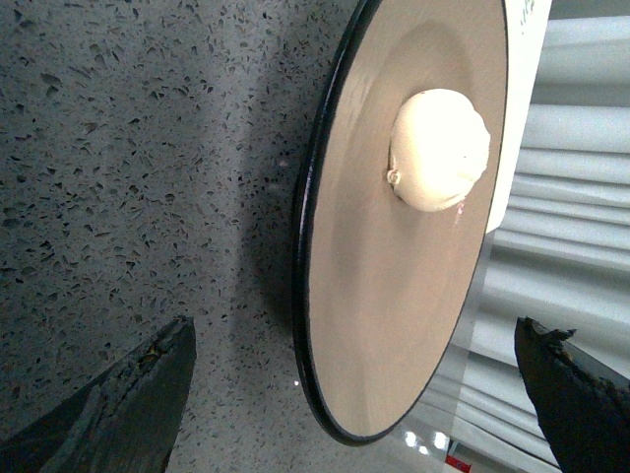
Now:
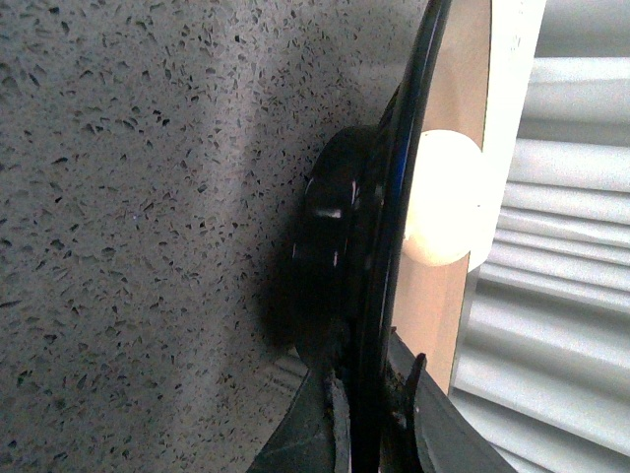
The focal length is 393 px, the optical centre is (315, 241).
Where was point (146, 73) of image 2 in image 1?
[194, 47]
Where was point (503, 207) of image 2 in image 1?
[517, 173]
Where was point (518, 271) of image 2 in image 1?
[529, 236]
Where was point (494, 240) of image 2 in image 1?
[509, 207]
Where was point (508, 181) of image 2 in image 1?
[522, 147]
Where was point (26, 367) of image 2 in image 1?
[114, 285]
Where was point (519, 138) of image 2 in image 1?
[533, 103]
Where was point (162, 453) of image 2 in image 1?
[213, 372]
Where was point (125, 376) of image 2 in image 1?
[184, 302]
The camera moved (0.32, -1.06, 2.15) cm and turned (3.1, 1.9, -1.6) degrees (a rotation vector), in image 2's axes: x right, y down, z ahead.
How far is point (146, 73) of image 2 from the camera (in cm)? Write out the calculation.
Match in image 1: (194, 47)
Lens distortion: small
Corrected for the turn = (194, 47) rotated by (-3.1, -1.9, 1.6) degrees = (188, 68)
Disparity in x = 188 - 146 = 42 px
Pixels from centre = 188 - 315 = -127 px
Depth = (focal length * move right - pixels from centre * move ahead) / disparity = (393 * 0.32 - (-127) * 2.15) / 42 = (125.76 - (-273.05)) / 42 = 398.81 / 42 = 9.5 cm
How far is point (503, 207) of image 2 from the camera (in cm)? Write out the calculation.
Match in image 1: (517, 173)
Lens distortion: small
Corrected for the turn = (517, 173) rotated by (-3.1, -1.9, 1.6) degrees = (501, 201)
Disparity in y = 201 - 207 = -6 px, too small to triangulate
Depth by eye ≈ 58.1 cm
